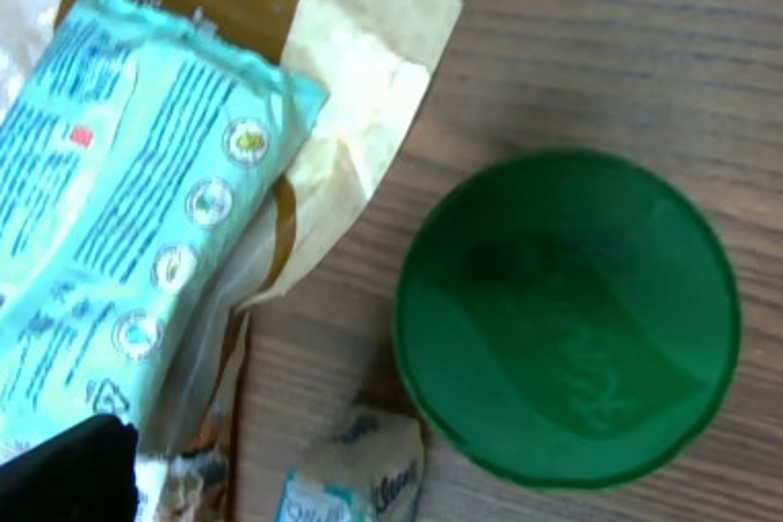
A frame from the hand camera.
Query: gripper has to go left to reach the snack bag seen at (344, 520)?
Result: yes
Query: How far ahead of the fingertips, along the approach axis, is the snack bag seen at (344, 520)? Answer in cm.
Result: The gripper's remaining advance to be level with the snack bag seen at (344, 520) is 4.4cm.
